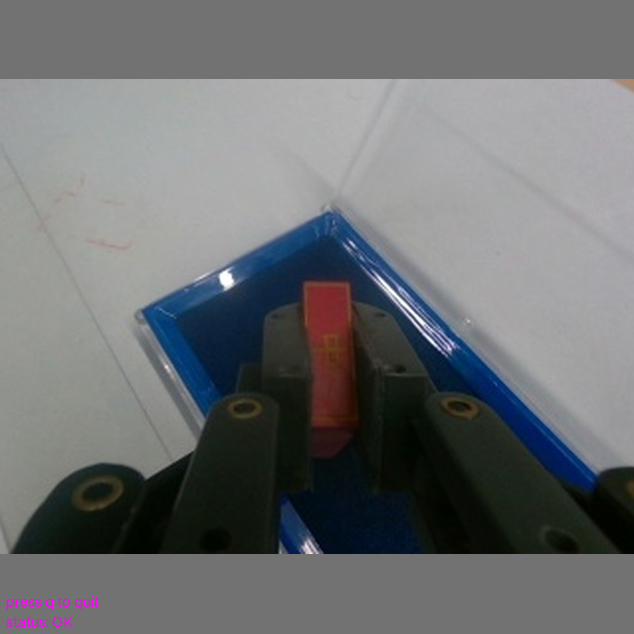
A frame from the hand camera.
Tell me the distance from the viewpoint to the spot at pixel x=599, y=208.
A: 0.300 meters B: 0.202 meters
B: 0.202 meters
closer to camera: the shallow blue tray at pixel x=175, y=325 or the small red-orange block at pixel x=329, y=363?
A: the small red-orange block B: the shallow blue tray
A: the small red-orange block
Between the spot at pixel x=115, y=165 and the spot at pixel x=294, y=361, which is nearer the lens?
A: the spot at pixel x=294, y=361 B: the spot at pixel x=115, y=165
A: the spot at pixel x=294, y=361
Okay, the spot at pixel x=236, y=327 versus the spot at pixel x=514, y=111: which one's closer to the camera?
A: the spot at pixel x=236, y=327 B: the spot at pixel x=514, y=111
A: the spot at pixel x=236, y=327
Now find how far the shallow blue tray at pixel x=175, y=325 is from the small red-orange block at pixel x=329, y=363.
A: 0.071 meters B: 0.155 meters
A: 0.071 meters
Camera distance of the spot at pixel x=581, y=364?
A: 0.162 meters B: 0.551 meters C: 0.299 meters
A: 0.162 meters
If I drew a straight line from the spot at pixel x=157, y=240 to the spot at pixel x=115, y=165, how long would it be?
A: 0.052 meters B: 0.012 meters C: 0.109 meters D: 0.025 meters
A: 0.052 meters
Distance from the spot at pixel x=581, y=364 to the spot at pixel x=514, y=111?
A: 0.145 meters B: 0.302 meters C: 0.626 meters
A: 0.145 meters
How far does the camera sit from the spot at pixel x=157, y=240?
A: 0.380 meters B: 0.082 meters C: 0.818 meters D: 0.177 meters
D: 0.177 meters
